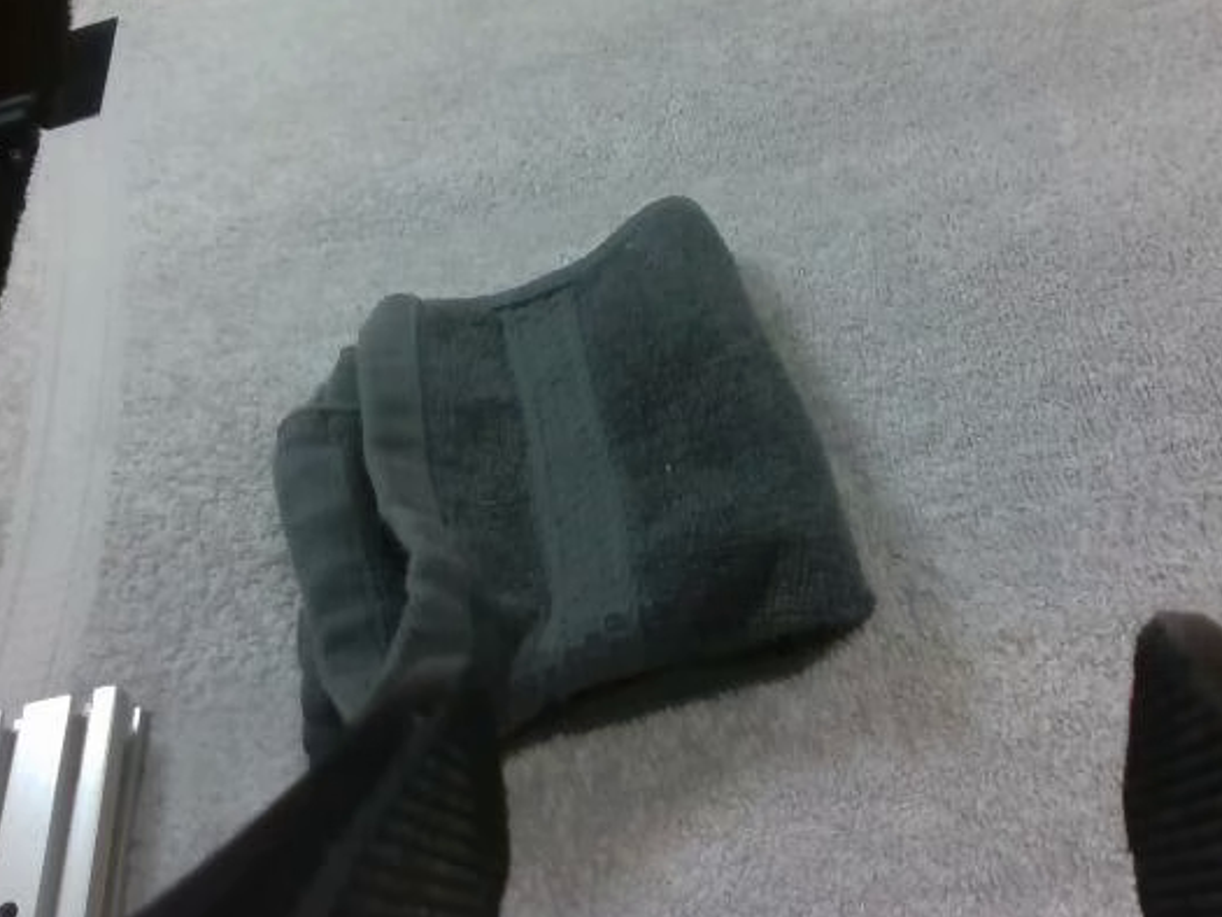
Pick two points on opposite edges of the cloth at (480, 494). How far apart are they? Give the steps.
Physical span ≈ 13.2 cm
Opposite edges: (292, 549), (800, 403)
Apparent span = √((800 − 292)² + (549 − 403)²) = 529 px
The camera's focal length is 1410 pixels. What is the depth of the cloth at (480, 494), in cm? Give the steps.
Distance from the camera = focal length × physical span / apparent span = 1410 × 13.2 / 529 = 35.2 cm
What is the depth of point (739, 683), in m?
0.357
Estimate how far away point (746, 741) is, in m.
0.347
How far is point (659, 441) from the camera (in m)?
0.363
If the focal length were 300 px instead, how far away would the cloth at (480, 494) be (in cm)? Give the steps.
Distance from the camera = focal length × physical span / apparent span = 300 × 13.2 / 529 = 7.5 cm
